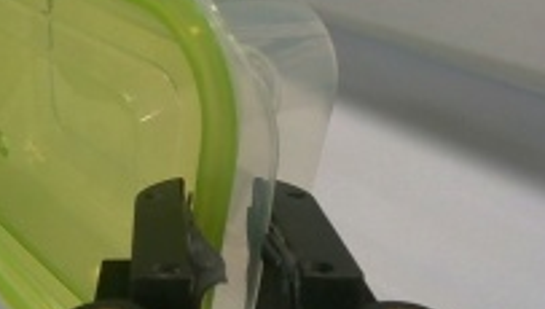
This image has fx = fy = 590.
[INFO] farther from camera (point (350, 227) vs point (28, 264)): point (350, 227)
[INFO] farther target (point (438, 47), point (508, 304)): point (438, 47)
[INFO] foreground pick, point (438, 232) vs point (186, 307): point (186, 307)
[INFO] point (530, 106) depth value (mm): 284
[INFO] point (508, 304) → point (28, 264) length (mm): 175
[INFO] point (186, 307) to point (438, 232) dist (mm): 199
